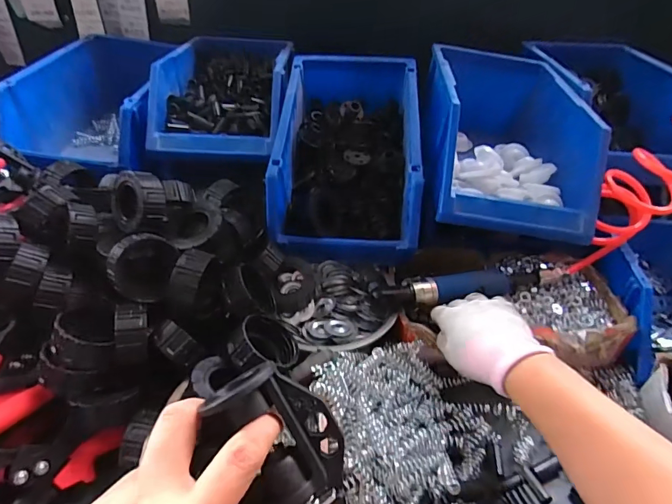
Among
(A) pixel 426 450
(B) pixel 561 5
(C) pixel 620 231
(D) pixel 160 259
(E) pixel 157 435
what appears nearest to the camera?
(E) pixel 157 435

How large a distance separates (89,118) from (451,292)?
0.761m

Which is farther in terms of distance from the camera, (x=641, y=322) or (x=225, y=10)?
(x=225, y=10)

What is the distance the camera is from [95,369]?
0.383 meters

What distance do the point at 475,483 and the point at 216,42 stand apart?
843 mm

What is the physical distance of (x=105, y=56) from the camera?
0.818 m

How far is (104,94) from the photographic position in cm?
84.3

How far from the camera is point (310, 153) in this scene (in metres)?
0.666

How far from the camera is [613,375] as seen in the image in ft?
1.621

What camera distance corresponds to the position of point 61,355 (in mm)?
374

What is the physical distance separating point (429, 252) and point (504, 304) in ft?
0.604

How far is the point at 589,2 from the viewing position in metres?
0.912

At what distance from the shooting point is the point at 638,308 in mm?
491

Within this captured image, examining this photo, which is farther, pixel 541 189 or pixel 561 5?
pixel 561 5

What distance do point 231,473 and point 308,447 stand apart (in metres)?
0.045

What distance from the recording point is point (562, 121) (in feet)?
1.957

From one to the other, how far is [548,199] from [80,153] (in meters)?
0.791

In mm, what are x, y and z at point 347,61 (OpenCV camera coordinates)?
(19, -322, 704)

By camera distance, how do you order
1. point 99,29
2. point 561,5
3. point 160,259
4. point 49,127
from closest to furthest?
point 160,259, point 49,127, point 99,29, point 561,5

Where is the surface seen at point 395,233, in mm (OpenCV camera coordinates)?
(86, -26, 603)

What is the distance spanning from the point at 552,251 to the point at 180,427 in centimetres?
58.0

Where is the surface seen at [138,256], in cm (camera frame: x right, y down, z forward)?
(-20.7, 0.4, 43.6)

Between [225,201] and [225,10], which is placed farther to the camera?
[225,10]
